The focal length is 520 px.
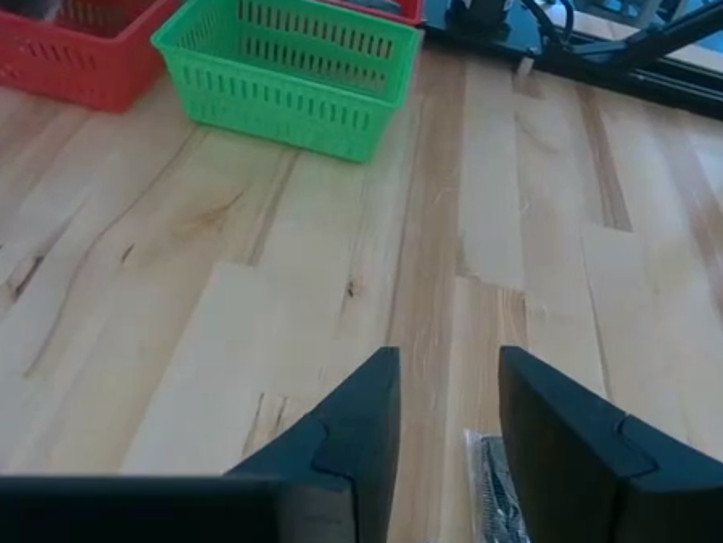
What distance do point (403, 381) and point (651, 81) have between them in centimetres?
42.5

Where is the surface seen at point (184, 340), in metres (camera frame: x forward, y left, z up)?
(0.255, 0.083, -0.033)

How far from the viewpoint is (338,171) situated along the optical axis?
0.352 m

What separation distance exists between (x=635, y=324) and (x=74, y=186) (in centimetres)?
33.7

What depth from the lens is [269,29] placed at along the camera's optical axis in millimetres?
399

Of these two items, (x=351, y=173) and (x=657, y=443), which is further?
(x=351, y=173)

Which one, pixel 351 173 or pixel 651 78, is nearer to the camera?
pixel 351 173

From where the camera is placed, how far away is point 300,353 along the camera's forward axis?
0.849 feet

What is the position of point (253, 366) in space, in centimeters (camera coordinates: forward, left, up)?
(25.1, 5.0, -4.5)

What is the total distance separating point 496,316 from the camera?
29.2cm

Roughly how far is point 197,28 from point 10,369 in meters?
0.241

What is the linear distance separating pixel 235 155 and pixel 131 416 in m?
0.181

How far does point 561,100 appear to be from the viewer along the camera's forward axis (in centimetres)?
46.6

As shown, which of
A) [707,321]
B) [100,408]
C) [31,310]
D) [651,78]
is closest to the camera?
[100,408]

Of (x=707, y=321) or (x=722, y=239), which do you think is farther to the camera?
(x=722, y=239)

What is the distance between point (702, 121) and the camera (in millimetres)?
492

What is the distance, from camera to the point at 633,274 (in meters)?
0.332

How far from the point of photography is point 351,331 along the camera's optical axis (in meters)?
0.272

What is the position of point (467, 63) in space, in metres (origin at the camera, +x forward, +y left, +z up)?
(0.481, -0.100, 0.195)

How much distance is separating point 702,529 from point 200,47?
0.394m

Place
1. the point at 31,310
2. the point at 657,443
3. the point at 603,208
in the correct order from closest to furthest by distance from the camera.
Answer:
the point at 657,443
the point at 31,310
the point at 603,208

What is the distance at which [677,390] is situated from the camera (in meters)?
0.276

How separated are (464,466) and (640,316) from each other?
15.9 cm
